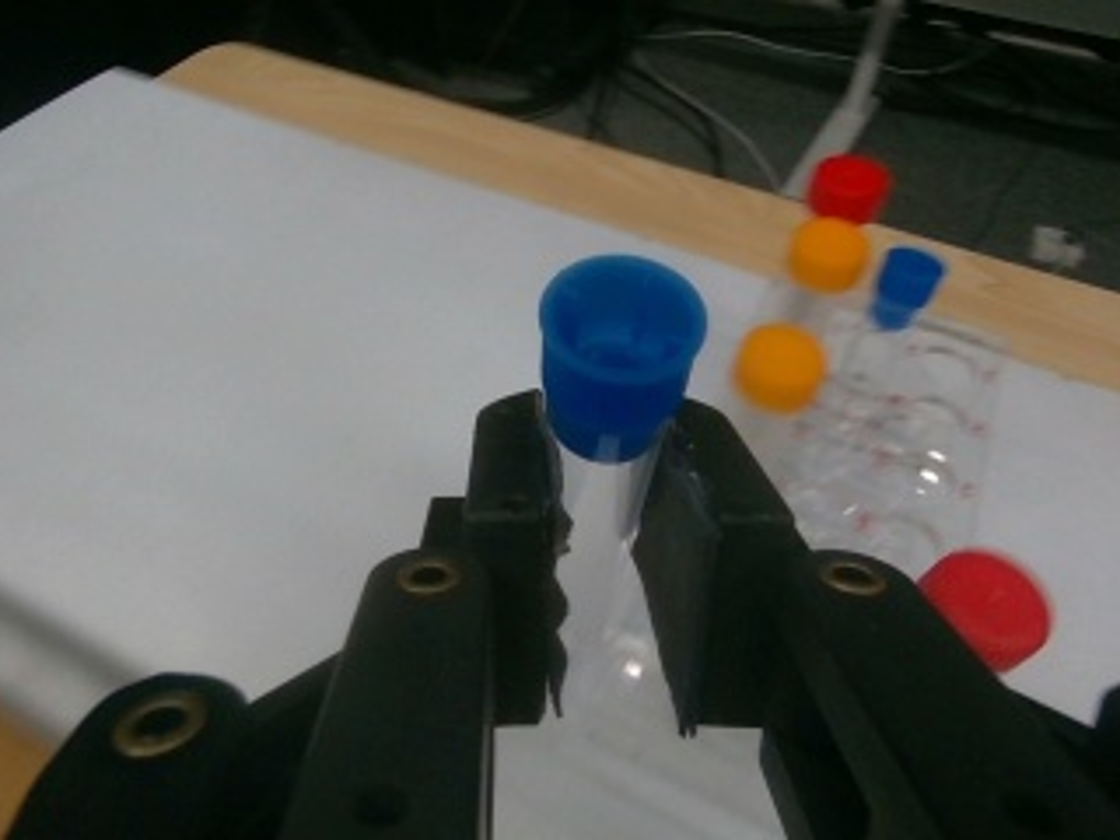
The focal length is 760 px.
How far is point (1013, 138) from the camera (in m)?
1.54
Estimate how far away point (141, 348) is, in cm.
35.4
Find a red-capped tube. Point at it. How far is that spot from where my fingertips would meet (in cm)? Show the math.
Where the fingertips would meet: pixel (580, 477), depth ~ 11.2 cm
Red-capped tube: pixel (852, 187), depth ~ 21.0 cm
Forward = object depth - fingertip depth = 21.0 - 11.2 = 9.8 cm
Right of the fingertips ~ 8.4 cm
Down from the fingertips ~ -7.3 cm
Distance = sqrt(forward**2 + right**2 + down**2) = sqrt(9.8**2 + 8.4**2 + (-7.3)**2) = 14.8 cm
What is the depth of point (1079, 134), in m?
1.54
